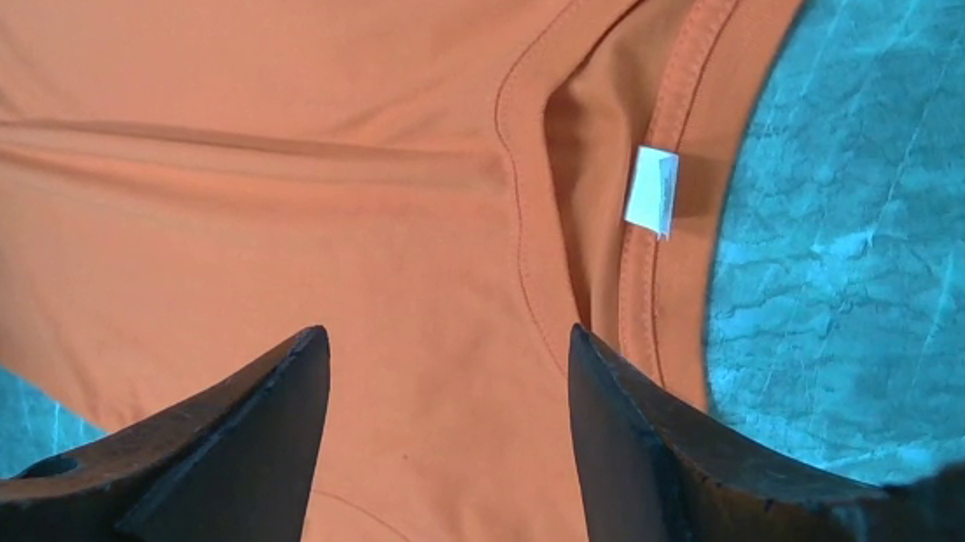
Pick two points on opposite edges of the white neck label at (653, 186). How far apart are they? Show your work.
Physical size ≈ 2.6 cm
Edge pixels: (646, 229), (660, 150)
Apparent size = √((660 - 646)² + (229 - 150)²) = 80 px
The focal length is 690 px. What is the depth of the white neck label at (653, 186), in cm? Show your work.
Depth = focal length · physical size / apparent size = 690 · 2.6 / 80 = 22.4 cm
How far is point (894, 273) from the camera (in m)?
0.201
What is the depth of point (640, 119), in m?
0.229
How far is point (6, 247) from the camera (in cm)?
47.6
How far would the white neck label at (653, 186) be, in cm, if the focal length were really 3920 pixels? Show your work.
Depth = focal length · physical size / apparent size = 3920 · 2.6 / 80 = 127.4 cm
